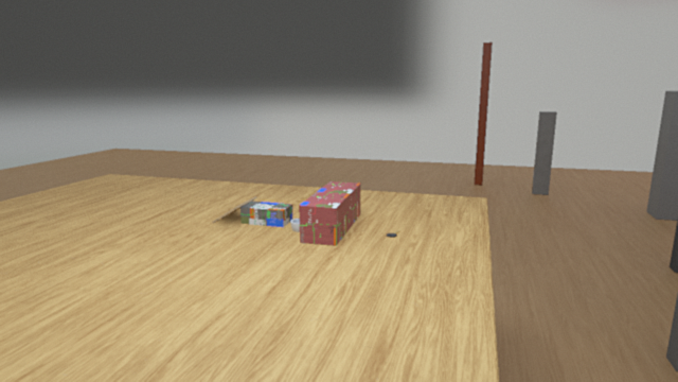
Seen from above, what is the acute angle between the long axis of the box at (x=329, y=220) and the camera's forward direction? 15 deg
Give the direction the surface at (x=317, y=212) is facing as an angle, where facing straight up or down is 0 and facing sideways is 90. 90 deg
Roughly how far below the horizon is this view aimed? 13 deg
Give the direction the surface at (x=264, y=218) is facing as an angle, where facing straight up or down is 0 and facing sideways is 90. 90 deg
